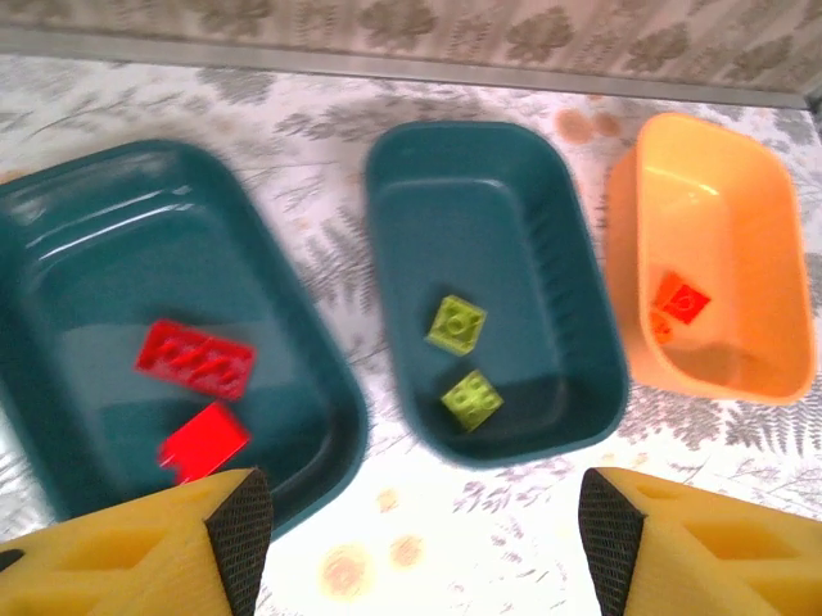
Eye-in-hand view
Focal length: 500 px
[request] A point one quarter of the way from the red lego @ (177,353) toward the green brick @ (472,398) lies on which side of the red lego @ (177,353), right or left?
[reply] Right
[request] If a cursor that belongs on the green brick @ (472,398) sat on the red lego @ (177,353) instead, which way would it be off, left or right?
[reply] Left
